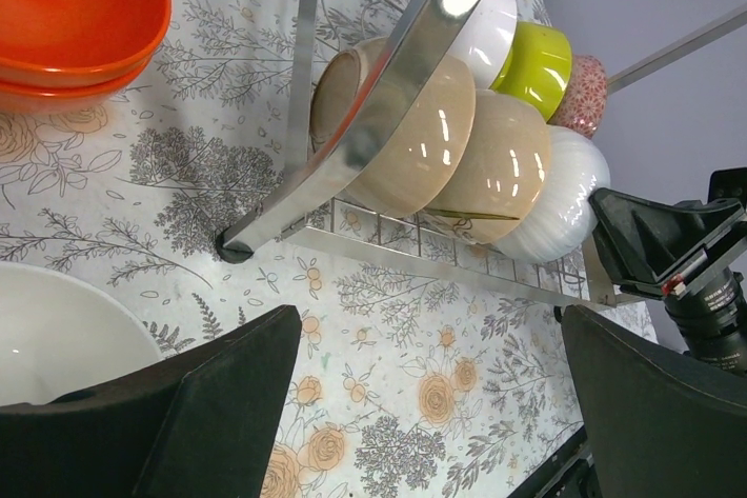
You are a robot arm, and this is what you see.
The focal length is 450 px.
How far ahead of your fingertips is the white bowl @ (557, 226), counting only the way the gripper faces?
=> roughly 151 mm
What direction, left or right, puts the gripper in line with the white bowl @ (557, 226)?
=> right
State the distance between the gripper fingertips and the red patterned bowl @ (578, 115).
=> roughly 341 mm
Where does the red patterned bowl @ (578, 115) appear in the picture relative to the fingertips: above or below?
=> above
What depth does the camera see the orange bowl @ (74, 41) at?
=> roughly 214 mm
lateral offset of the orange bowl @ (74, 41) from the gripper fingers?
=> left: 173 mm
